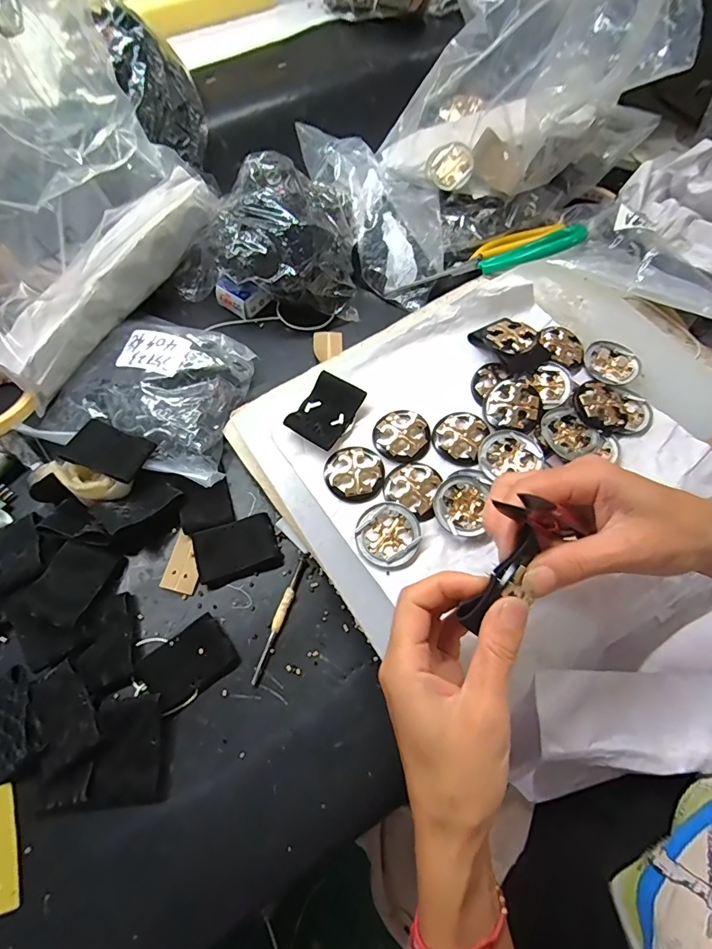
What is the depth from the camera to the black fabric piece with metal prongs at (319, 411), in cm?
34.5
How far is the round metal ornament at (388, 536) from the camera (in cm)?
31.0
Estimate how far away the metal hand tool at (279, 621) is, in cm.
33.4
